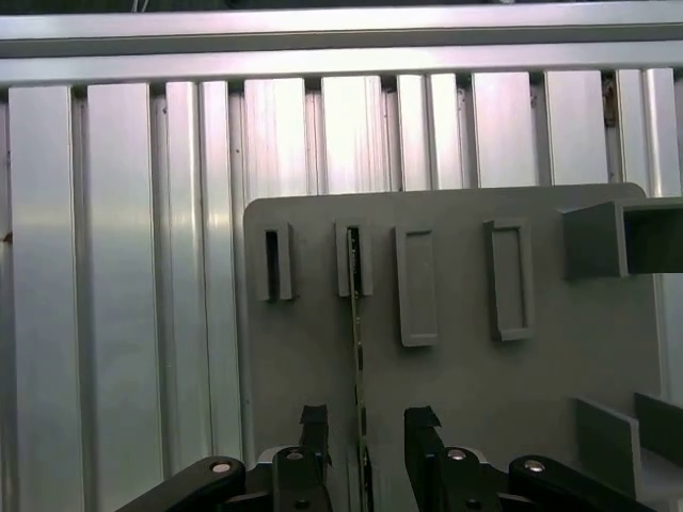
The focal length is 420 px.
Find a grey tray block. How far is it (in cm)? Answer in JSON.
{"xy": [622, 237], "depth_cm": 17.6}
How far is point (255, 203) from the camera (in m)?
0.209
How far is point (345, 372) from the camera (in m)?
0.207
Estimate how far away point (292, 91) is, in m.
0.219
